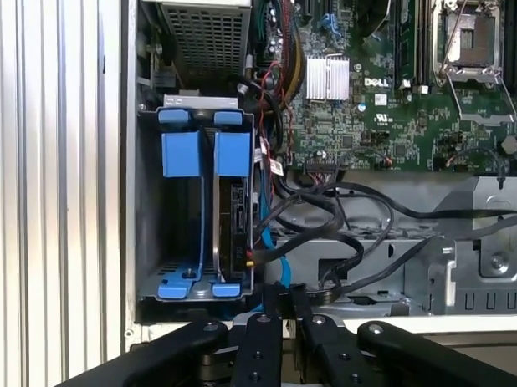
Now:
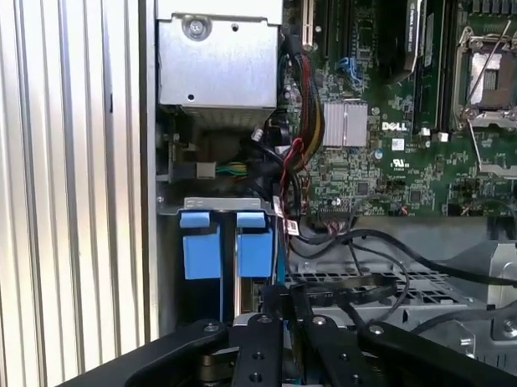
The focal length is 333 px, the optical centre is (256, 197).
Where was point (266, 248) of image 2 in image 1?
[244, 149]
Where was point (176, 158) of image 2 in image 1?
[158, 70]
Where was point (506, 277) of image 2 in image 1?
[490, 208]
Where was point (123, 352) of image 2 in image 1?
[108, 309]
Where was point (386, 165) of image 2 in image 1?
[370, 119]
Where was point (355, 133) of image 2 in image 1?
[338, 86]
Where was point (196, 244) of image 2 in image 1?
[174, 141]
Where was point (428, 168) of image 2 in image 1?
[411, 123]
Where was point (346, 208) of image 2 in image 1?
[332, 161]
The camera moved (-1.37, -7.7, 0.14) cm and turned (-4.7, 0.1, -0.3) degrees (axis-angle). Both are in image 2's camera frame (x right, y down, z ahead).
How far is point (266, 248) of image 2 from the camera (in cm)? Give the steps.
In image 1: (244, 149)
Lens distortion: small
Without the rotation = (244, 149) rotated by (4.7, -0.1, 0.3) degrees = (244, 121)
Disparity in y = 121 - 248 = -127 px
Pixels from centre = 121 - 197 = -76 px
Depth = (focal length · move down - pixels from centre · move ahead) / disparity = (333 · (-7.7) - (-76) · 0.14) / (-127) = (-2564.1 - (-10.64)) / (-127) = -2553.46 / (-127) = 20.1 cm
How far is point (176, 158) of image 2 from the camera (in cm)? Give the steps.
In image 1: (158, 70)
Lens distortion: small
Without the rotation = (158, 70) rotated by (4.7, -0.1, 0.3) degrees = (155, 37)
Disparity in y = 37 - 158 = -121 px
Pixels from centre = 37 - 197 = -160 px
Depth = (focal length · move down - pixels from centre · move ahead) / disparity = (333 · (-7.7) - (-160) · 0.14) / (-121) = (-2564.1 - (-22.4)) / (-121) = -2541.7 / (-121) = 21.0 cm
